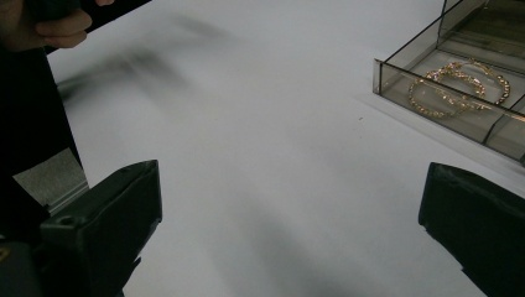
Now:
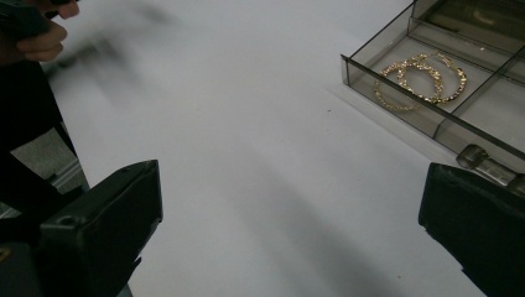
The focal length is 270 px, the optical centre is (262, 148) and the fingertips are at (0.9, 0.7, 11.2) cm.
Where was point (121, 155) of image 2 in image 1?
[131, 160]
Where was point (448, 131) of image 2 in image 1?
[501, 137]
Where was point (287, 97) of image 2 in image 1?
[314, 106]
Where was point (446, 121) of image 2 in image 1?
[496, 126]
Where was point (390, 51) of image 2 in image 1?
[420, 63]
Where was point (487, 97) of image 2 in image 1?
out of view
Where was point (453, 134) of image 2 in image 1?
[509, 140]
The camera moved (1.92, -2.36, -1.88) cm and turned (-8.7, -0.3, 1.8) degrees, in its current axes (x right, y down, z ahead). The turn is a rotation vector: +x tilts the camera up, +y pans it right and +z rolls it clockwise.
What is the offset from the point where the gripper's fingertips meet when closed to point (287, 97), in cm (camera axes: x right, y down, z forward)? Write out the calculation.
In image 1: (314, 106)
Lens distortion: small
Without the rotation = (314, 106) rotated by (8.7, 0.3, -1.8) degrees = (315, 61)
Disparity in y = 61 - 97 = -36 px
Pixels from centre = 61 - 148 = -87 px
Depth = (focal length · move down - pixels from centre · move ahead) / disparity = (270 · (-2.36) - (-87) · (-1.88)) / (-36) = (-637.2 - 163.56) / (-36) = -800.76 / (-36) = 22.2 cm
Right of the camera = (x - centre x) · depth / focal length = (287 - 262) · 22.2 / 270 = 2.1 cm
Down from the camera = (y - centre y) · depth / focal length = (97 - 148) · 22.2 / 270 = -4.2 cm
From the fingertips = (right, down, depth) - fingertips = (2.1, -4.2, 22.2) - (0.9, 0.7, 11.2) = (1.2, -4.9, 11.0) cm
If I closed now, would that point be between the fingertips? no
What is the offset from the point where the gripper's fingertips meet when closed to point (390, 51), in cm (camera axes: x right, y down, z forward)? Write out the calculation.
In image 1: (420, 63)
Lens distortion: small
Without the rotation = (420, 63) rotated by (8.7, 0.3, -1.8) degrees = (429, 9)
Disparity in y = 9 - 51 = -42 px
Pixels from centre = 9 - 148 = -139 px
Depth = (focal length · move down - pixels from centre · move ahead) / disparity = (270 · (-2.36) - (-139) · (-1.88)) / (-42) = (-637.2 - 261.32) / (-42) = -898.52 / (-42) = 21.4 cm
Right of the camera ≈ 10.3 cm
Down from the camera ≈ -7.8 cm
From the fingertips = (right, down, depth) - fingertips = (10.3, -7.8, 21.4) - (0.9, 0.7, 11.2) = (9.4, -8.5, 10.2) cm
If I closed now, would that point be between the fingertips? no
